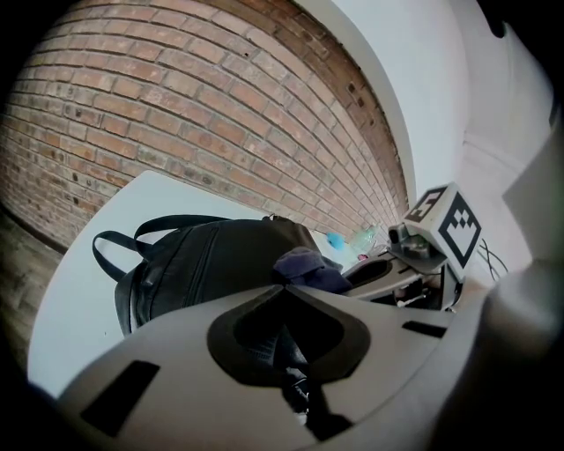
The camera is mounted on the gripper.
the backpack at (203, 261) observed depth:
16.2cm
the spot at (268, 146) depth (from camera):
41.3cm
distance from camera to the spot at (245, 212):
48.9cm
the spot at (337, 281) depth (from camera):
13.6cm
farther from lens, the spot at (230, 144) or the spot at (324, 284):
the spot at (230, 144)
camera range to the spot at (227, 125):
33.1cm
the spot at (179, 208) camera range:
28.9cm
3D dist the spot at (268, 146) to the backpack at (203, 261):
40.2cm
